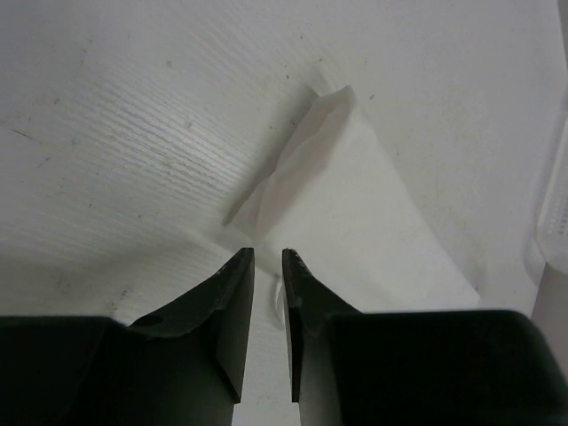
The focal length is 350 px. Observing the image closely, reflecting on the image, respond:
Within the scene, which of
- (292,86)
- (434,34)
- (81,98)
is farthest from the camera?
(434,34)

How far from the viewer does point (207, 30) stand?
0.153 m

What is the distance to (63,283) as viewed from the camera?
132 millimetres

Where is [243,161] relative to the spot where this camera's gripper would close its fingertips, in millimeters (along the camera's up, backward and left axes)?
(45, -27, 13)

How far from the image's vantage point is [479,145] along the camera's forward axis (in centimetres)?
37.6

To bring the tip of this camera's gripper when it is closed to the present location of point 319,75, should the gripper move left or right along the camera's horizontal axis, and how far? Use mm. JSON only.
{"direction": "right", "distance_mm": 29}

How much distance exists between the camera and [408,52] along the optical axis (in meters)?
0.259

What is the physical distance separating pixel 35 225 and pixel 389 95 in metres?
0.231

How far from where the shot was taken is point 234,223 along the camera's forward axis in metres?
0.180

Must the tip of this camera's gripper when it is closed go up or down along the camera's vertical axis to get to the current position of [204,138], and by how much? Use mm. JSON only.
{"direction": "up", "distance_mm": 53}

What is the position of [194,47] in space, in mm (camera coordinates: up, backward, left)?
(75, -151, 36)

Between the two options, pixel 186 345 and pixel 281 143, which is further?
pixel 281 143

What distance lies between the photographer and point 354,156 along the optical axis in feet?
0.608

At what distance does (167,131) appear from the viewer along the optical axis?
149mm

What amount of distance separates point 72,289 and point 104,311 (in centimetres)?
1.7

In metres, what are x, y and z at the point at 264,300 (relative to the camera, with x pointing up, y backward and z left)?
(-0.048, -0.202, 0.008)

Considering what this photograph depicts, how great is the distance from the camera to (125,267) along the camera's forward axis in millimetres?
146

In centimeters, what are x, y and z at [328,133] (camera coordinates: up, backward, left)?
(4.4, -18.2, -2.7)

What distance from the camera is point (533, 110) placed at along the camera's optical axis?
0.491 meters

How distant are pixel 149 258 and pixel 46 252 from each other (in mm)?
39

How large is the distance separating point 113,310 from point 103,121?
0.078 meters

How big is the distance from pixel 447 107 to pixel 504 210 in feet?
0.787

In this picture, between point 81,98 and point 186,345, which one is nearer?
point 186,345

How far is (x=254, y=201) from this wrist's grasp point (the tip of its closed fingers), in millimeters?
45

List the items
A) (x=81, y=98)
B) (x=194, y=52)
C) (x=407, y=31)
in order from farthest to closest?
1. (x=407, y=31)
2. (x=194, y=52)
3. (x=81, y=98)

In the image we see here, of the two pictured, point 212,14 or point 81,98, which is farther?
point 212,14

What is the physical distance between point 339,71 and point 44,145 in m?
0.165
